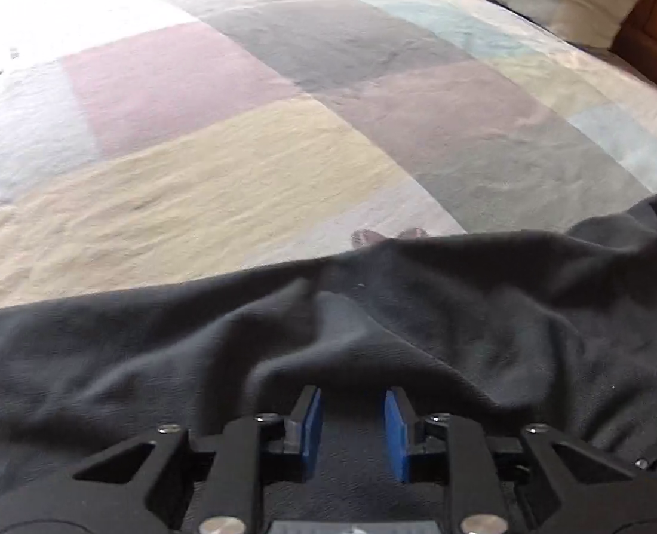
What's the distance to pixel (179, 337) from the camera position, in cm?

18.2 cm

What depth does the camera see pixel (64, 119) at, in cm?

27.6 cm

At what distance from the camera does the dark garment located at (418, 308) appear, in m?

0.200 m

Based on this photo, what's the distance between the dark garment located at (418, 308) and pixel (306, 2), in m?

0.430 m

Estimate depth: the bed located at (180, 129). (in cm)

28.0 cm

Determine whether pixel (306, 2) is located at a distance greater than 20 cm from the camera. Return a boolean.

true

